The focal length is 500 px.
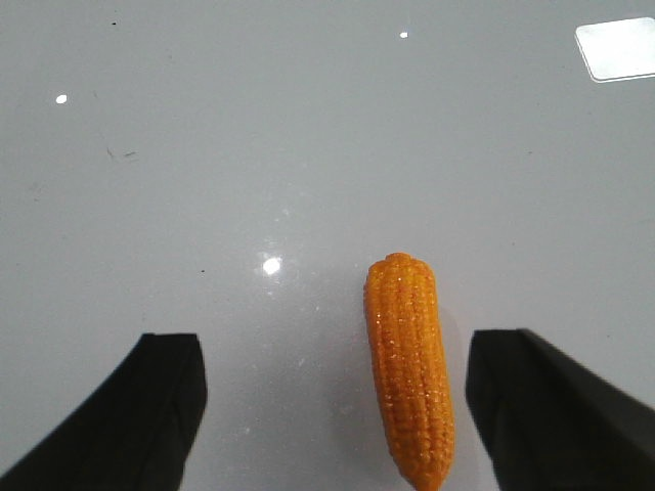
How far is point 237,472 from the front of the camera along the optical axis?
0.311m

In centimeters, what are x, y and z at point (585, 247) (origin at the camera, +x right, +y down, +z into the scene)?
(18.1, 0.9, 35.2)

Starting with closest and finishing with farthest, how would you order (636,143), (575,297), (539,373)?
(539,373), (575,297), (636,143)

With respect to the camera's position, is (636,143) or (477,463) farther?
(636,143)

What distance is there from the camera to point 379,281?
1.031 ft

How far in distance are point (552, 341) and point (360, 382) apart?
124 millimetres

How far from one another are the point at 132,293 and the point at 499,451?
348 millimetres

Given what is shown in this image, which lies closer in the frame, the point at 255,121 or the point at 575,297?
the point at 575,297

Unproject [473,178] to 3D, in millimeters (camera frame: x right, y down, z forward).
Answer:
(118, -44, 399)

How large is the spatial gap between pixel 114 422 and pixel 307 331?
0.273 meters

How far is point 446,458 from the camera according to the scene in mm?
269

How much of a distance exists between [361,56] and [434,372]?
33.3 cm

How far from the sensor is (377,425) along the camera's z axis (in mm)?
313

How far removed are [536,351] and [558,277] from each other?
27.2cm

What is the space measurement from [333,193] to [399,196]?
2.14 inches

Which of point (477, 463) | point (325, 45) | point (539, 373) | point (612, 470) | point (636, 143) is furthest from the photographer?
point (325, 45)

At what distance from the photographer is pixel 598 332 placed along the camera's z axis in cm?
32.0

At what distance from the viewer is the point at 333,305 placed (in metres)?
0.360

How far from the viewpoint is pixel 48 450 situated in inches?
2.96

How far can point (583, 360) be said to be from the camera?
31.3 cm

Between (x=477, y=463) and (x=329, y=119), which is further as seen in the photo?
(x=329, y=119)

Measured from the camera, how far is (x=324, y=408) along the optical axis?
0.323 m

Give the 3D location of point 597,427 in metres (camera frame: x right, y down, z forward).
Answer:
(0.041, 0.029, 0.076)
